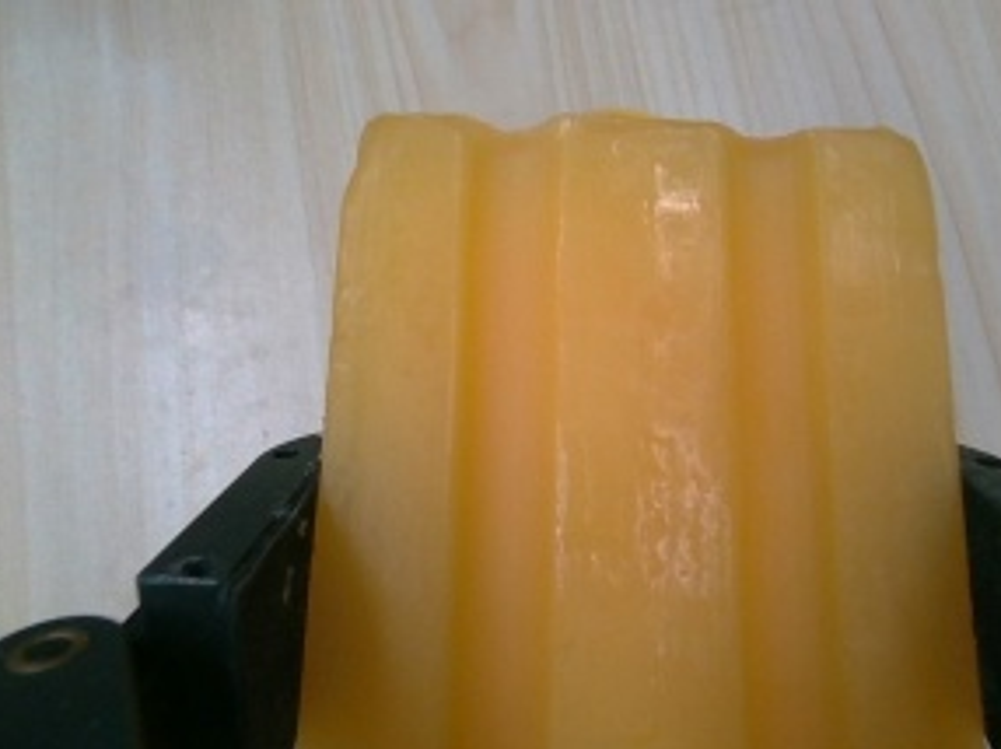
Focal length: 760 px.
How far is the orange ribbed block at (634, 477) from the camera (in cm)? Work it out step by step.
True size ≈ 6.6 cm
Endpoints: (323, 477), (957, 477)
Size in the image = 957 - 323 = 634 px
Distance = focal length * true size / size in the image = 760 * 6.6 / 634 = 7.9 cm
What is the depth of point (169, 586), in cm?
6.2
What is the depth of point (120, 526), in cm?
20.1
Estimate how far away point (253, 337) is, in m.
0.212
